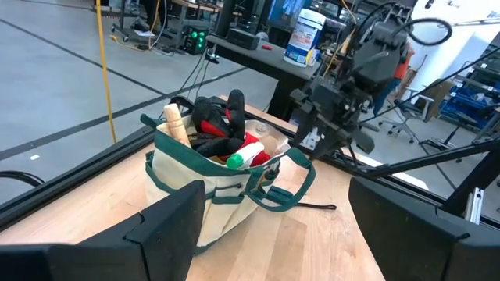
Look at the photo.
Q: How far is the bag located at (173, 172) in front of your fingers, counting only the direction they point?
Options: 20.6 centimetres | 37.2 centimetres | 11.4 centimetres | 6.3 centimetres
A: 11.4 centimetres
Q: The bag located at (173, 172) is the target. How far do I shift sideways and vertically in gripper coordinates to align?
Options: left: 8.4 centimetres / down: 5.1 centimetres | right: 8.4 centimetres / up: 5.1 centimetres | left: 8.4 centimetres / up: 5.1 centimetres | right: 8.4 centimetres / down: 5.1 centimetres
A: left: 8.4 centimetres / down: 5.1 centimetres
